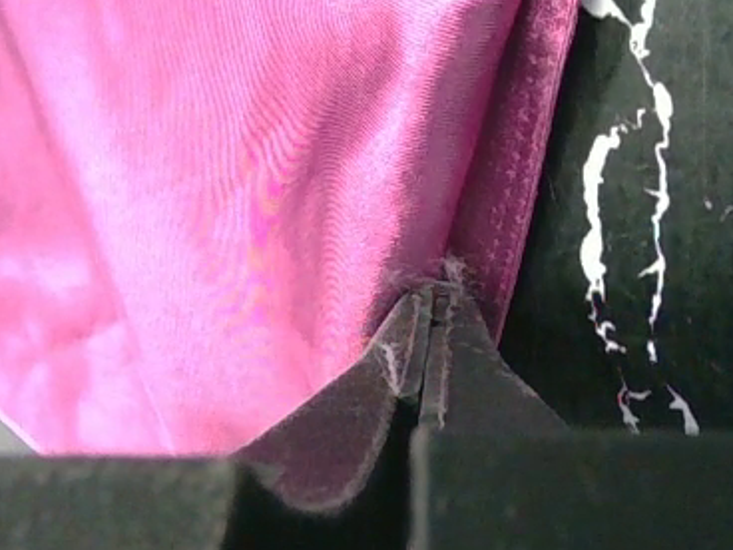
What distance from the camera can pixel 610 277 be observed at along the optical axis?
128 mm

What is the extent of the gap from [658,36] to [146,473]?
0.314 feet

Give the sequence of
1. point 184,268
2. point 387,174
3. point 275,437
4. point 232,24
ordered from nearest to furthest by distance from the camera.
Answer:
point 275,437 → point 387,174 → point 232,24 → point 184,268

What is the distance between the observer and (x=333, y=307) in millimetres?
169

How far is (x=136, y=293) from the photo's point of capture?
230mm

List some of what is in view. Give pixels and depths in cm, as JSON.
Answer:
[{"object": "napkin", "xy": [192, 80], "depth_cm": 18.5}]

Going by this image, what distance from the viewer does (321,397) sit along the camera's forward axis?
98mm

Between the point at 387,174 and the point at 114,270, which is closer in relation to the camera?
the point at 387,174

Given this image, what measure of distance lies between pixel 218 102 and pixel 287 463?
0.381ft

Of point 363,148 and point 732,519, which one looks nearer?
point 732,519

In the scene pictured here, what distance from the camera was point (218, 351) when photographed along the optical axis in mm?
214

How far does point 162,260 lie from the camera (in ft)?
0.714

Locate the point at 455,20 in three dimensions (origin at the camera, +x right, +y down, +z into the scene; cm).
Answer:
(1.3, -3.6, 12.1)

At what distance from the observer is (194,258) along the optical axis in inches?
8.17

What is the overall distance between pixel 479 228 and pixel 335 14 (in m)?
0.043

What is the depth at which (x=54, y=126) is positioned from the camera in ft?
0.782

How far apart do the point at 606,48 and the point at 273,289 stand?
9.7cm

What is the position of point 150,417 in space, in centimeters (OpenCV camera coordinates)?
(-6.1, 4.0, 26.1)
